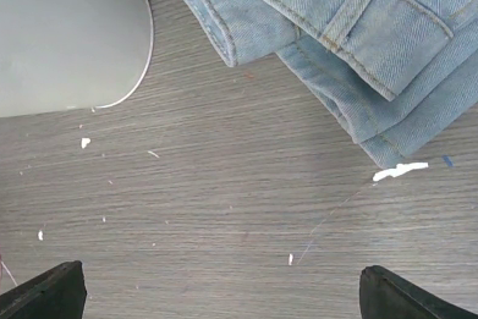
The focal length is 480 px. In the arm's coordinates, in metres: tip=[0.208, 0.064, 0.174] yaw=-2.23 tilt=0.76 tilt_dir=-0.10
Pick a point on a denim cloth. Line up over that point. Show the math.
Denim cloth: at (400, 17)
Spot straight below the gripper: (345, 186)
Offset right in the image ≈ 0.030 m
Offset up in the image ≈ 0.090 m
Image right, in the arm's axes = (cos(yaw), sin(yaw)) = (cos(-2.23), sin(-2.23)) = (-0.612, -0.790)
Image up, in the arm's axes = (-sin(yaw), cos(yaw)) = (0.790, -0.612)
Move = offset right · image right + offset up · image up = 0.030 · (-0.612, -0.790) + 0.090 · (0.790, -0.612) = (0.053, -0.079) m
New position = tip + move = (0.208, 0.064) + (0.053, -0.079) = (0.261, -0.015) m
Length of the move = √(0.053² + (-0.079)²) = 0.095 m
Lined up already (within 0.02 m)? 0.095 ≥ 0.02, so no
